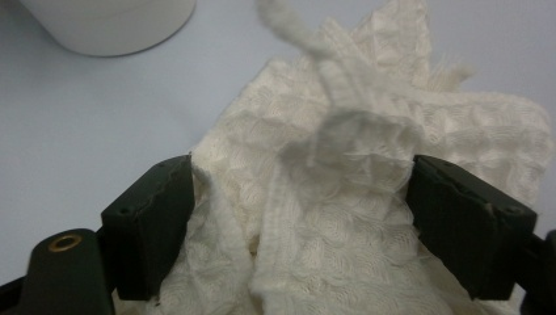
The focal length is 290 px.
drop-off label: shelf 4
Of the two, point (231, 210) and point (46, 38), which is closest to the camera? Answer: Point (231, 210) is nearer.
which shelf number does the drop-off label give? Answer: shelf 4
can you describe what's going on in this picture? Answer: a gripper with two dark fingers is positioned around a crumpled, cream-colored textured cloth on a pale, smooth surface. part of a white, rounded object shows at the top left edge.
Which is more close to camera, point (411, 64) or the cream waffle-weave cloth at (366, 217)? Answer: Going with the cream waffle-weave cloth at (366, 217).
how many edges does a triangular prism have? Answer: nine edges
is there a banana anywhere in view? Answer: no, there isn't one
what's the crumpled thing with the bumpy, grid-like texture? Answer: it's a cream waffle-weave cloth.
